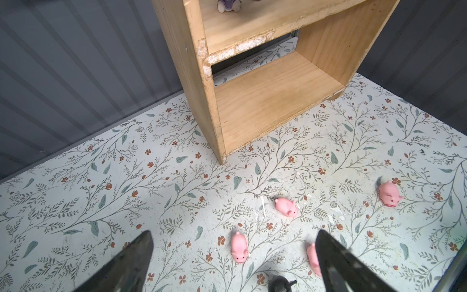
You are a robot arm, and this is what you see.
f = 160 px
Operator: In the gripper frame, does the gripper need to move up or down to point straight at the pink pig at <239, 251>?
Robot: down
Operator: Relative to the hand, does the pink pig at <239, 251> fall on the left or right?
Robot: right
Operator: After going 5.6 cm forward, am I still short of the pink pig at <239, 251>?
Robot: yes
